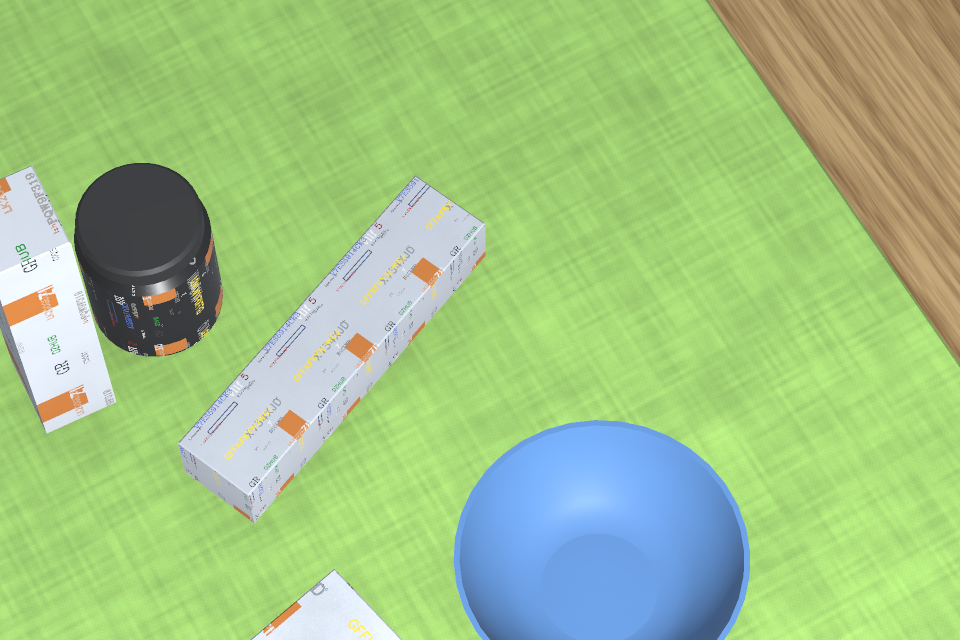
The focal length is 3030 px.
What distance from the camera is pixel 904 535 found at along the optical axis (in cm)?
157.2

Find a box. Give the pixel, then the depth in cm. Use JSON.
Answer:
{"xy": [333, 349], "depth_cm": 157.5}

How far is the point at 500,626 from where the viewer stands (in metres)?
1.53

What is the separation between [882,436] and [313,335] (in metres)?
0.30

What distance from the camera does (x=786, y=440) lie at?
5.232 ft

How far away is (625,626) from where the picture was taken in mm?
1547

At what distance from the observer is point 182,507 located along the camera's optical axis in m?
1.58

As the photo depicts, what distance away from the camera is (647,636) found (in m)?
1.54

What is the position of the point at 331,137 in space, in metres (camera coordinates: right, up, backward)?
(-0.082, 0.101, -1.673)

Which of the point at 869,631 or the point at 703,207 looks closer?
the point at 869,631

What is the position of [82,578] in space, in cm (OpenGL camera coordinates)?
(-20.5, -13.3, -156.4)

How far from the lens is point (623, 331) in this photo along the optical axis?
1.62 meters

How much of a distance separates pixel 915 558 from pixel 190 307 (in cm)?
39.8

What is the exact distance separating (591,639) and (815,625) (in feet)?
0.38

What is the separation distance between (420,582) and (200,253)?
0.668ft

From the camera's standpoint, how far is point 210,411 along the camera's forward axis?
156.0 cm

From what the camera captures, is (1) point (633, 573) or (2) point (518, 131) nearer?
(1) point (633, 573)

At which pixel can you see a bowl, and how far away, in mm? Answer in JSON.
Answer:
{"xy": [601, 540], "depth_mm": 1567}

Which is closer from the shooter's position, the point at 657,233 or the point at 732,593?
the point at 732,593
